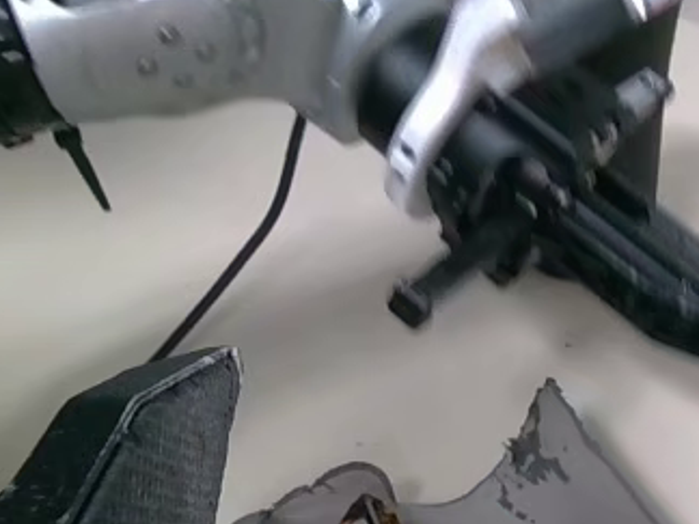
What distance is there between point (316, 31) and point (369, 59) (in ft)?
0.058

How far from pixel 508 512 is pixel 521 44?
0.472 feet

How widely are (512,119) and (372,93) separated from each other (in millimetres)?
46

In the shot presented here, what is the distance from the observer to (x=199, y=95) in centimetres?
26.8

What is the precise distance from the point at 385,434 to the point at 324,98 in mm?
121

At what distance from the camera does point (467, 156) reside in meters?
0.244

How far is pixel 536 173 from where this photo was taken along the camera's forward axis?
0.235m

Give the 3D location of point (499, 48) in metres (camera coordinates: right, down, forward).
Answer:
(0.042, -0.060, 0.239)

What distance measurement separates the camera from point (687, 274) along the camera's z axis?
0.226 meters

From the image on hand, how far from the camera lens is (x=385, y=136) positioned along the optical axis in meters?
0.270

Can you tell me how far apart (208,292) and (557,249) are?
20.8 cm

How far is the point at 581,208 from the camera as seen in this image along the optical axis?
237 mm

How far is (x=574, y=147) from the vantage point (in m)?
0.239

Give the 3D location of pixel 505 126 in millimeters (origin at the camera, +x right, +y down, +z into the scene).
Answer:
(45, -39, 244)

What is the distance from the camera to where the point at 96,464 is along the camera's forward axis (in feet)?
0.232

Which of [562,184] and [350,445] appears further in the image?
[350,445]

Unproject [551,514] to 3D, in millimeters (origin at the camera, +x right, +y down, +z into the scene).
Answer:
(64, 80, 259)

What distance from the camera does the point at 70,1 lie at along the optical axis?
0.244 m

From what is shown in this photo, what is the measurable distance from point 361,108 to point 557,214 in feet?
0.241
